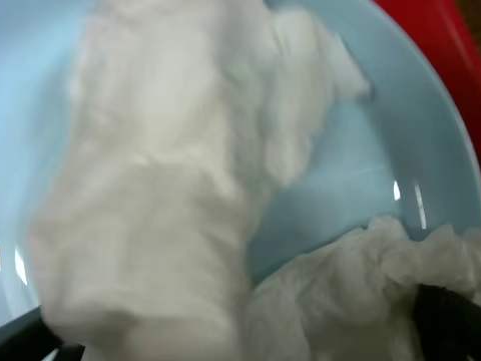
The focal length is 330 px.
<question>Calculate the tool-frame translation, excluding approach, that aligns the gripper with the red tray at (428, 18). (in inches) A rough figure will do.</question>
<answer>right 2 inches, then up 3 inches</answer>
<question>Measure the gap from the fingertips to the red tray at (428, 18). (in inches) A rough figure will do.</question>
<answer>4 inches</answer>
